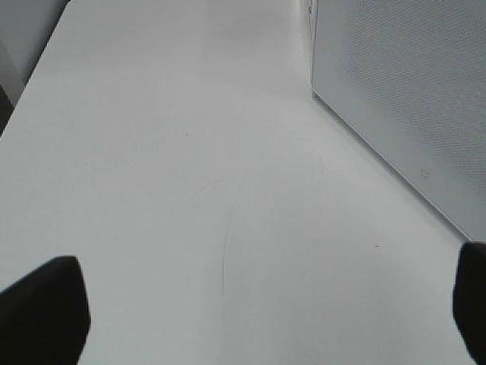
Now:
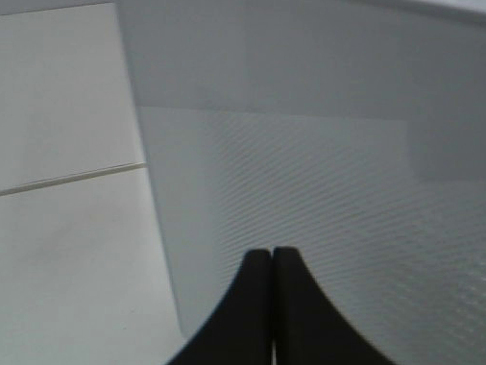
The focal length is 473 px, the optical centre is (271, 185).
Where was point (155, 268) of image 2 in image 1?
[304, 56]
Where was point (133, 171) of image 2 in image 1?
out of view
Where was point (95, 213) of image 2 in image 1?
[269, 17]
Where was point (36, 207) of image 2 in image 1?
[232, 6]
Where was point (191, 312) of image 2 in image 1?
[326, 72]
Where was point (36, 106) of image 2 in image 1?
out of view
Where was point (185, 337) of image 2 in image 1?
[317, 93]
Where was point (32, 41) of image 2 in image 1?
out of view
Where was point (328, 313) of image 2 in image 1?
on the gripper
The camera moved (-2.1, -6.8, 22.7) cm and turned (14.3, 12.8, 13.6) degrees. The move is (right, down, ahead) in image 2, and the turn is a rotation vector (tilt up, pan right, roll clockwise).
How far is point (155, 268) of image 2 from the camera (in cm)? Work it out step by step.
Match in image 1: (304, 56)
Lens distortion: small
With the camera's turn undone = (304, 56) rotated by (-14.3, -12.8, -13.6) degrees = (182, 184)
Disparity in y = 184 − 268 = -84 px
Pixels from centre = 184 − 185 = -1 px
Depth = (focal length × move down − pixels from centre × move ahead) / disparity = (473 × (-6.8) − (-1) × 22.7) / (-84) = (-3216.4 − (-22.7)) / (-84) = -3193.7 / (-84) = 38.0 cm
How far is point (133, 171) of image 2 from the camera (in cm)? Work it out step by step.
Match in image 1: out of view, so can't triangulate
Estimated depth ≈ 50.3 cm
